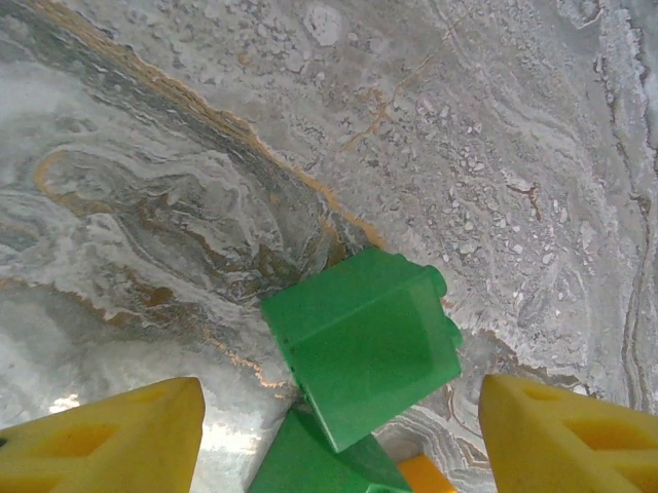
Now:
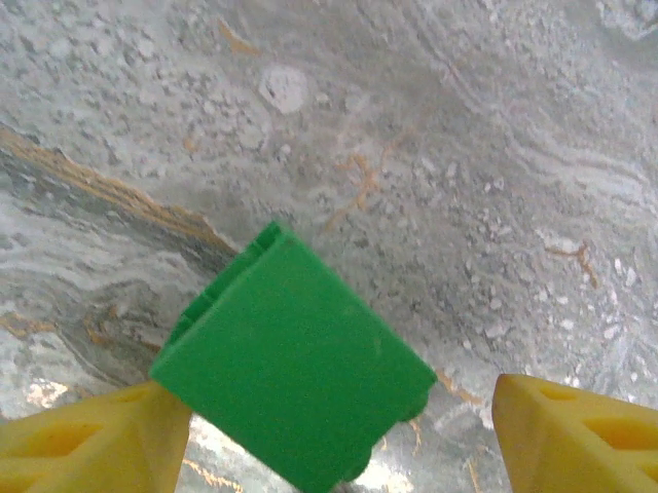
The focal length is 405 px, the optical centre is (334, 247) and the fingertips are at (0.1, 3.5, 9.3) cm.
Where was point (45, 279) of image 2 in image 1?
[107, 164]
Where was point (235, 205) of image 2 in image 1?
[277, 118]
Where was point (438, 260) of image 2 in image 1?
[429, 185]
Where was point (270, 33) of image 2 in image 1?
out of view
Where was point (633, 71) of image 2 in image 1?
[576, 53]
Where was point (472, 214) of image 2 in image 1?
[457, 150]
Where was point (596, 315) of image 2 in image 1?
[538, 244]
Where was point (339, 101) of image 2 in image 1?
[365, 42]
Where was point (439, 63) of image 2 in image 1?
[442, 23]
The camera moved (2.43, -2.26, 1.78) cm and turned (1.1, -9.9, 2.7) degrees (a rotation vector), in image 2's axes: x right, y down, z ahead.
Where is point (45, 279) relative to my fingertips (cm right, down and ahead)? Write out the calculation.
Match in image 1: (107, 164)
Lens distortion: small
Without the rotation = (107, 164) rotated by (-1.1, 9.9, -2.7) degrees = (189, 186)
Parallax in x = 189 - 45 = 144 px
Pixels from centre = 189 - 334 = -145 px
Depth = (focal length · move right - pixels from centre · move ahead) / parallax = (405 · 2.43 - (-145) · 1.78) / 144 = (984.15 - (-258.1)) / 144 = 1242.25 / 144 = 8.6 cm
Right of the camera = (x - centre x) · depth / focal length = (45 - 334) · 8.6 / 405 = -6.1 cm
Down from the camera = (y - centre y) · depth / focal length = (279 - 247) · 8.6 / 405 = 0.7 cm
Offset = (right, down, depth) - fingertips = (-6.1, 0.7, 8.6) - (0.1, 3.5, 9.3) = (-6.2, -2.8, -0.7) cm
Would the fingertips close on that exact spot? no
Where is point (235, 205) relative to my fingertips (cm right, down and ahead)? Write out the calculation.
Match in image 1: (277, 118)
Lens distortion: small
Without the rotation = (277, 118) rotated by (-1.1, 9.9, -2.7) degrees = (342, 129)
Parallax in x = 342 - 235 = 107 px
Pixels from centre = 342 - 334 = 8 px
Depth = (focal length · move right - pixels from centre · move ahead) / parallax = (405 · 2.43 - 8 · 1.78) / 107 = (984.15 - 14.24) / 107 = 969.91 / 107 = 9.1 cm
Right of the camera = (x - centre x) · depth / focal length = (235 - 334) · 9.1 / 405 = -2.2 cm
Down from the camera = (y - centre y) · depth / focal length = (205 - 247) · 9.1 / 405 = -0.9 cm
Offset = (right, down, depth) - fingertips = (-2.2, -0.9, 9.1) - (0.1, 3.5, 9.3) = (-2.3, -4.4, -0.2) cm
Would the fingertips close on that exact spot? no
